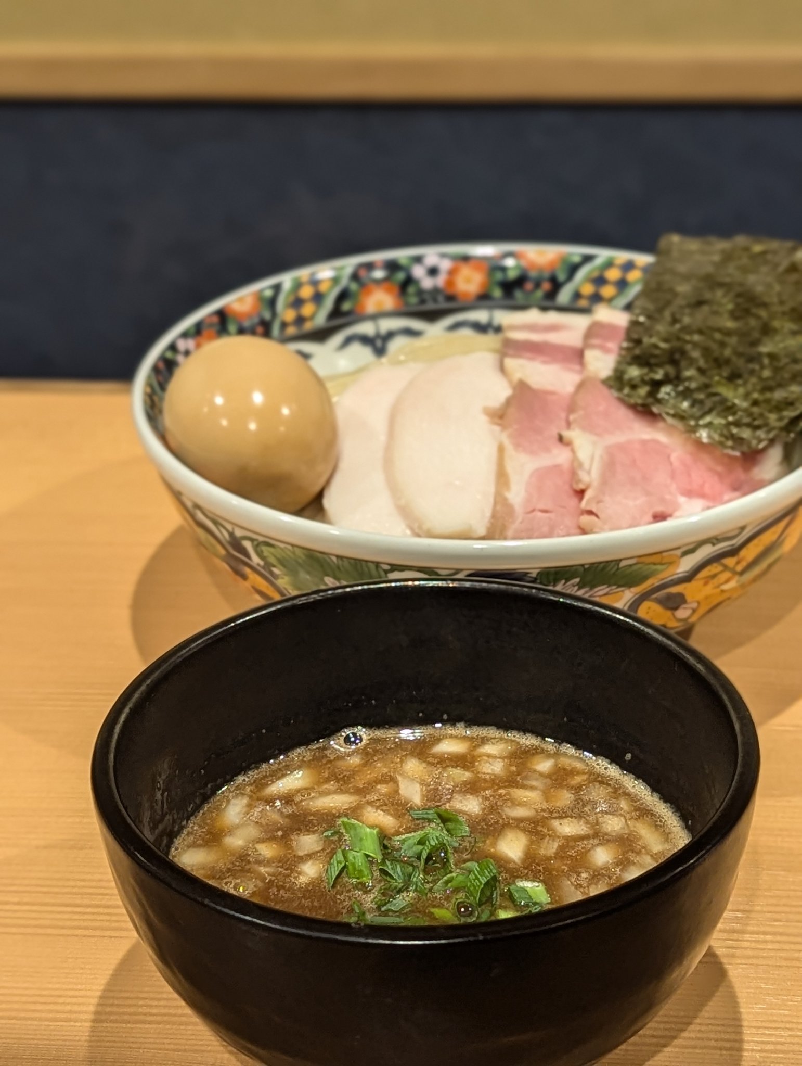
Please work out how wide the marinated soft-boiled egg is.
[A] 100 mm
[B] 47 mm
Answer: B
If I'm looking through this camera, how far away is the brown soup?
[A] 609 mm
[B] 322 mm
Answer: B
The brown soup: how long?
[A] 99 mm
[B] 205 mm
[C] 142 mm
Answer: A
